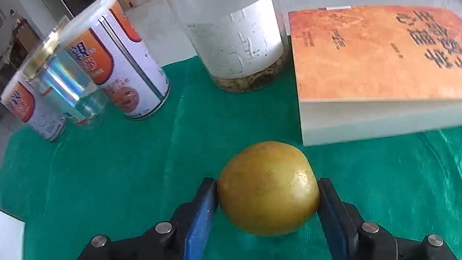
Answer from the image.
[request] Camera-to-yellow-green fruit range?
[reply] 9.7 centimeters
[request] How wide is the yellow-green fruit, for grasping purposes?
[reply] 4.6 centimeters
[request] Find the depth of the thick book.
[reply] 13.9 centimeters
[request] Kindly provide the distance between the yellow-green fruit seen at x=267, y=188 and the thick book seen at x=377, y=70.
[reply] 10.6 centimeters
